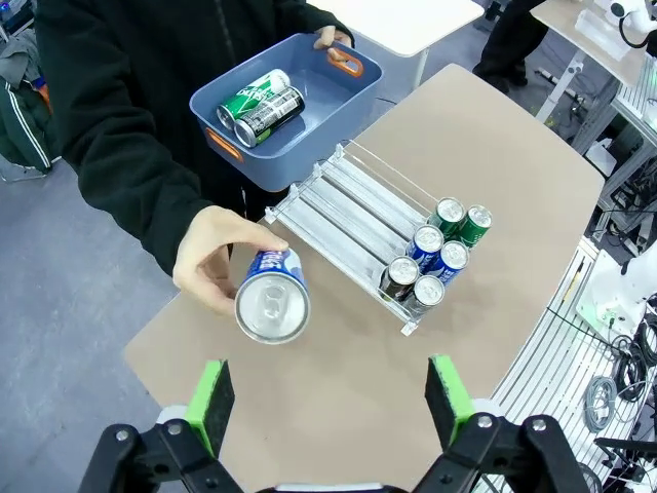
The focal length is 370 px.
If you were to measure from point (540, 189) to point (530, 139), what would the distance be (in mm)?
171

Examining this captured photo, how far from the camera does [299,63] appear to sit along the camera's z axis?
63.8 cm

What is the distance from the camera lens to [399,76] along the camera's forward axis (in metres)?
2.223

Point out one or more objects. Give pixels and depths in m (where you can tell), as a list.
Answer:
- green can [249,91]: 0.558 m
- dark can [270,112]: 0.546 m
- held blue can [272,300]

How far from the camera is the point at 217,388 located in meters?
0.124

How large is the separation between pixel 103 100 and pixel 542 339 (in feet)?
3.477

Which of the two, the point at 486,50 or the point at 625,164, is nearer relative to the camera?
the point at 625,164

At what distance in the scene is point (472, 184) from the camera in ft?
2.728

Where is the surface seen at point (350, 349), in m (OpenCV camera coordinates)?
(0.038, 0.190, 0.677)

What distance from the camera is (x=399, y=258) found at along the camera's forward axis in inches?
24.37

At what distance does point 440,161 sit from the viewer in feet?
2.797

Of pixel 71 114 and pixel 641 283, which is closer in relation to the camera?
pixel 71 114

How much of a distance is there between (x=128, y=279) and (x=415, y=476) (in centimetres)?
155.6

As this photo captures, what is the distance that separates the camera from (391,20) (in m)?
1.092

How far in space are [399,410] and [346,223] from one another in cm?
39.2

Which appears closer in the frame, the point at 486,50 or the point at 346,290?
the point at 346,290

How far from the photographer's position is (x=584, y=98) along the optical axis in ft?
7.411

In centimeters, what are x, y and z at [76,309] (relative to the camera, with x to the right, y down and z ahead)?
(-127.2, 30.6, 152.7)
